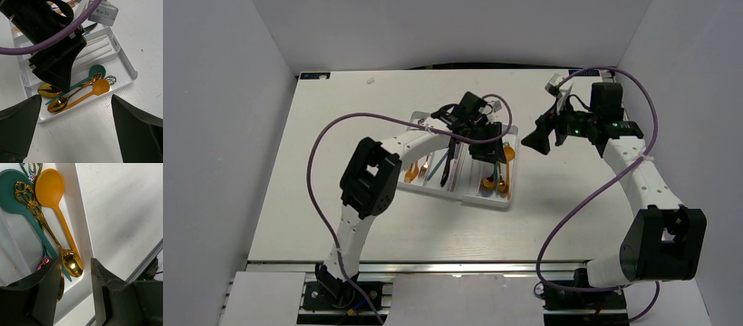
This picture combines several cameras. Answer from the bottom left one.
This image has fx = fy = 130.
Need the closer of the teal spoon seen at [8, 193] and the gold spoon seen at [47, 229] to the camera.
the teal spoon
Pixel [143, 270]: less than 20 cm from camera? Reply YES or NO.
NO
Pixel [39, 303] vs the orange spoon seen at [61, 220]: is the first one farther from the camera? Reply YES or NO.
NO
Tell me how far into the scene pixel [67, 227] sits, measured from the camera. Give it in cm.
19.7 cm
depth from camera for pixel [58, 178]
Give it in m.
0.158 m
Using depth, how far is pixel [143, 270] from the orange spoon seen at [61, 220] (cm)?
36.2 cm
